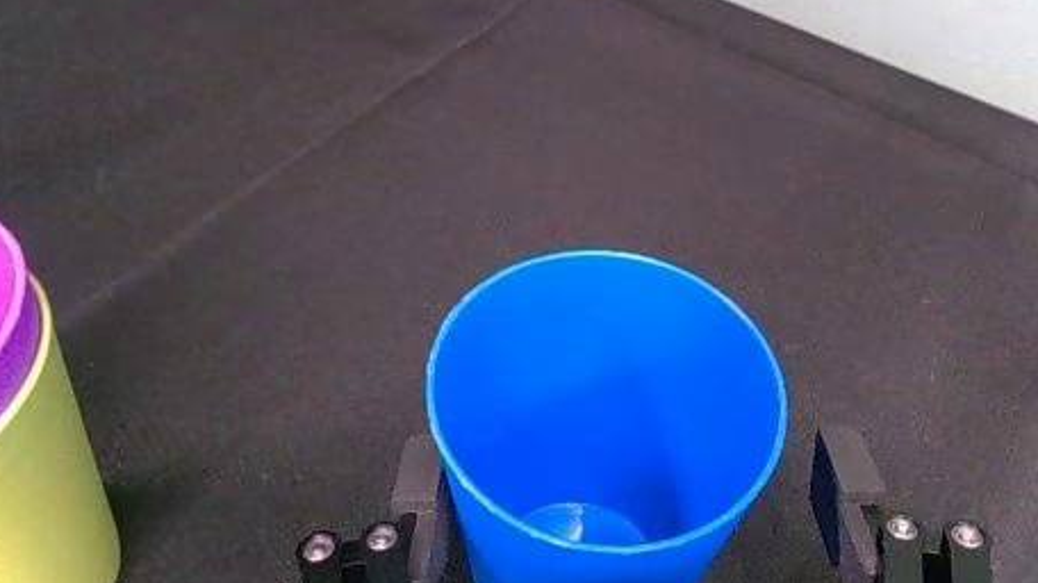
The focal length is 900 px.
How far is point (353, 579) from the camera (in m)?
0.15
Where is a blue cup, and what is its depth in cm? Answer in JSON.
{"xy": [604, 397], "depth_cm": 18.9}
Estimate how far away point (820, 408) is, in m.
0.25
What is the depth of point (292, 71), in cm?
35.7
